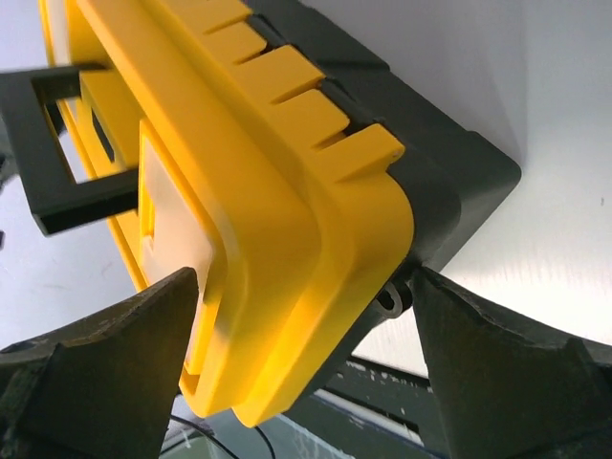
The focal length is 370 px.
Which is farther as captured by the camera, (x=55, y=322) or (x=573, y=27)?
(x=55, y=322)

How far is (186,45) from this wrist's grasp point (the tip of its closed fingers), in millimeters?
106

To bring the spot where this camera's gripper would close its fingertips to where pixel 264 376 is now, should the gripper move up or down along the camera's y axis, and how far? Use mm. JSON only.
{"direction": "down", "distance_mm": 51}

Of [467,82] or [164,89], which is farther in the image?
[467,82]

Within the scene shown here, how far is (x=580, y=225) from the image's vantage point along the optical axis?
189mm

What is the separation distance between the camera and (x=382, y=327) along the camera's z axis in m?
0.322

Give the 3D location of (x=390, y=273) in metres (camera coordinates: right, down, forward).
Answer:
(0.029, 0.016, 0.132)

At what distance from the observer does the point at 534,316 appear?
21.9 centimetres

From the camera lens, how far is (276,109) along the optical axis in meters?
0.134

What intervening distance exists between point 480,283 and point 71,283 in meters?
0.791

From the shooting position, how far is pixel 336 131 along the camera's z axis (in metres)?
0.131

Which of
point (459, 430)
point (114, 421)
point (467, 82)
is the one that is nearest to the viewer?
point (114, 421)

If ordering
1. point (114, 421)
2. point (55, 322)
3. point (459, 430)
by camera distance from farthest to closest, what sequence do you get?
point (55, 322)
point (459, 430)
point (114, 421)

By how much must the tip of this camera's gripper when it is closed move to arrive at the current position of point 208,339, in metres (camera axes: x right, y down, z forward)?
(-0.039, 0.029, 0.004)

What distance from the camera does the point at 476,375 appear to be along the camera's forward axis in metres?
0.092

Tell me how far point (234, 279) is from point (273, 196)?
29mm

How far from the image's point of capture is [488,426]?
86 mm

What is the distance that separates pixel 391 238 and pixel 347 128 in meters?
0.046

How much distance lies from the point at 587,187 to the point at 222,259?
179 millimetres

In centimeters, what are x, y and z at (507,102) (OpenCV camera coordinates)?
(10.8, -6.9, 20.2)

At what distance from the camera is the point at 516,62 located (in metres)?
0.193

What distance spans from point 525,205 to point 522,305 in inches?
2.42

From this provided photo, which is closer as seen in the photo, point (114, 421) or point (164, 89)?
point (114, 421)

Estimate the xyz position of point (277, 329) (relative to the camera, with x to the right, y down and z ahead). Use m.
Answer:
(-0.012, 0.039, 0.146)

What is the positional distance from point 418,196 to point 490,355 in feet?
0.193

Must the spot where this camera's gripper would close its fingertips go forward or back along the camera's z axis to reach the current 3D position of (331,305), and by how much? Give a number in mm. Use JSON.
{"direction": "back", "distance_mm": 23}

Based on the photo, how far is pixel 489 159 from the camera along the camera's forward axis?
197 millimetres
